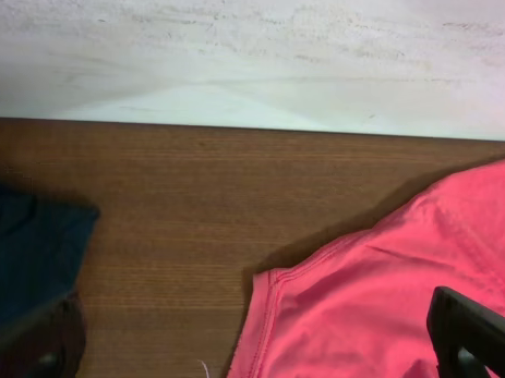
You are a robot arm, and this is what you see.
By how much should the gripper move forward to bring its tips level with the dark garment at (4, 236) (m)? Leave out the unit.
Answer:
0.109
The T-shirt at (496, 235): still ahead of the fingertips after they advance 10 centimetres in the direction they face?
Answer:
yes
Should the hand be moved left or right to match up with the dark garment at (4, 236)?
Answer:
left
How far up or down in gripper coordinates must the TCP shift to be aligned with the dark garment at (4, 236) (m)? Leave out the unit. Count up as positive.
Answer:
-0.054
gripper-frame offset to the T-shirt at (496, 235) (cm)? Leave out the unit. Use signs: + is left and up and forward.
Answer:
[-21.3, -10.9, 19.1]
